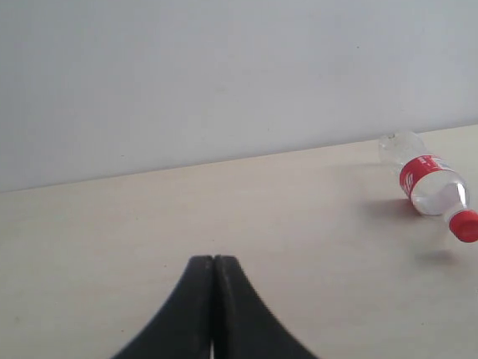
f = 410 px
Q1. The bottle is on the left or the right of the end effector? Answer in JSON.
A1. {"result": "right"}

Q2. Could you tell me how far to the left or right the red cap is from the fingers, in inches? Roughly is fine. Answer in JSON. Positive means right.
A2. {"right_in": 10}

